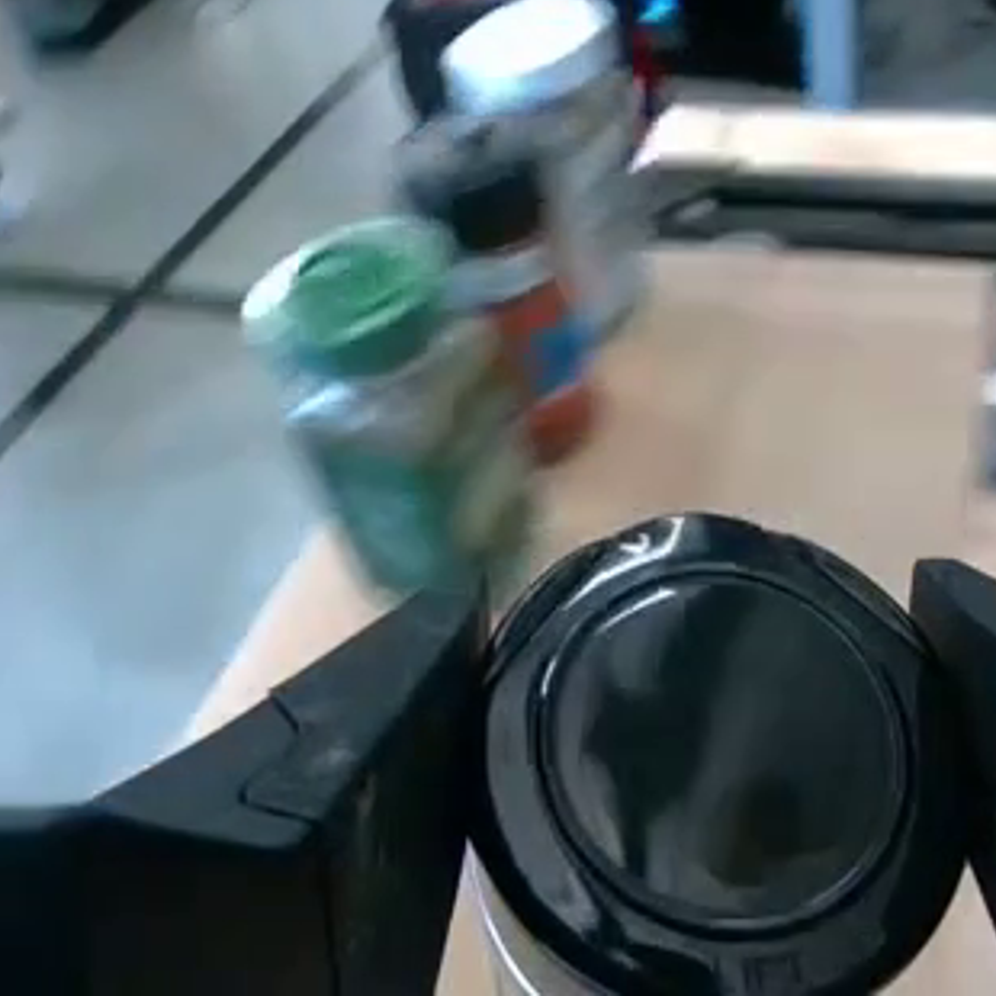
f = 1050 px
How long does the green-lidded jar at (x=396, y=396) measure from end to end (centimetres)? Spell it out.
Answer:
nine centimetres
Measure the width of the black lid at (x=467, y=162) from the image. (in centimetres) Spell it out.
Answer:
four centimetres
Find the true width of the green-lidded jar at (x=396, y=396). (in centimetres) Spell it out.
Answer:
five centimetres
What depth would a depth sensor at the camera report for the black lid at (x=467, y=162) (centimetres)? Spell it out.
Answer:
twenty-seven centimetres
